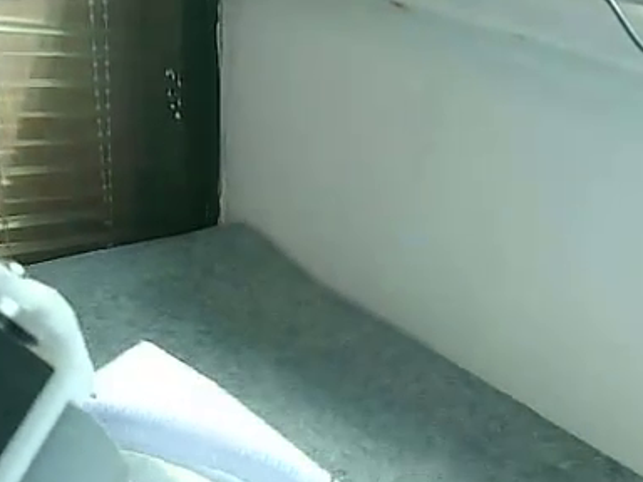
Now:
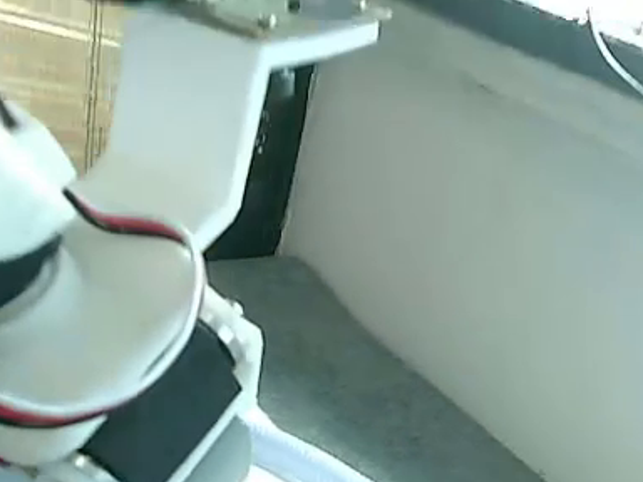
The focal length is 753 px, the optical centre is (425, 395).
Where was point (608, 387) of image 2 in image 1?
[581, 301]
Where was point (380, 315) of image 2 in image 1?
[336, 267]
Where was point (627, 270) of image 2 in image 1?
[580, 172]
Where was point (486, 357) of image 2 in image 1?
[451, 292]
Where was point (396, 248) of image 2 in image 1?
[338, 193]
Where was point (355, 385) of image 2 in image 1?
[320, 345]
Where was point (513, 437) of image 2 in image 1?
[492, 370]
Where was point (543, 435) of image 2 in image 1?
[523, 363]
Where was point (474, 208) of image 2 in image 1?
[411, 135]
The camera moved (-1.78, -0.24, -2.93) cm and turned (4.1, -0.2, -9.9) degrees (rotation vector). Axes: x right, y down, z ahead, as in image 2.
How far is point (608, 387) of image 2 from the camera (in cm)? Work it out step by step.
In image 1: (581, 301)
Lens distortion: small
Corrected for the turn = (581, 301) rotated by (-4.1, 0.2, 9.9) degrees = (592, 383)
Parallax in x = 592 − 608 = -16 px
Pixels from centre = 592 − 425 = 167 px
Depth = (focal length × move right − pixels from centre × move ahead) / parallax = (753 × (-1.78) − 167 × (-2.93)) / (-16) = (-1340.34 − (-489.31)) / (-16) = -851.03 / (-16) = 53.2 cm
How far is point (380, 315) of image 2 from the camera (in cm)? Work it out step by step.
In image 1: (336, 267)
Lens distortion: small
Corrected for the turn = (336, 267) rotated by (-4.1, 0.2, 9.9) degrees = (358, 309)
Parallax in x = 358 − 380 = -22 px
Pixels from centre = 358 − 425 = -67 px
Depth = (focal length × move right − pixels from centre × move ahead) / parallax = (753 × (-1.78) − (-67) × (-2.93)) / (-22) = (-1340.34 − 196.31) / (-22) = -1536.65 / (-22) = 69.8 cm
